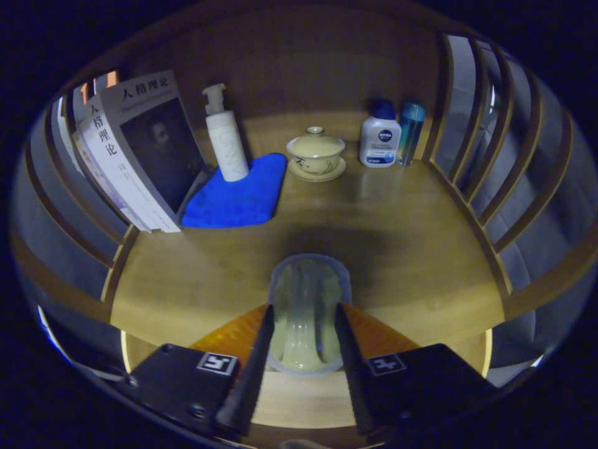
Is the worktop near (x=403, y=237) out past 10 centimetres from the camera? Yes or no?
yes
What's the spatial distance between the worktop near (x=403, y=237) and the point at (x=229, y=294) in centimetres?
21.2
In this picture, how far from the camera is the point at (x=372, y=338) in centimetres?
8.6
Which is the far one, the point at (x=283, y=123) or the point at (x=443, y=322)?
point at (x=283, y=123)
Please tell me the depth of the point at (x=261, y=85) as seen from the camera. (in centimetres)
21.9
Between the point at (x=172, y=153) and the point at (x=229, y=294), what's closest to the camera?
point at (x=229, y=294)
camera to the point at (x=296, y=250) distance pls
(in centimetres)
22.2
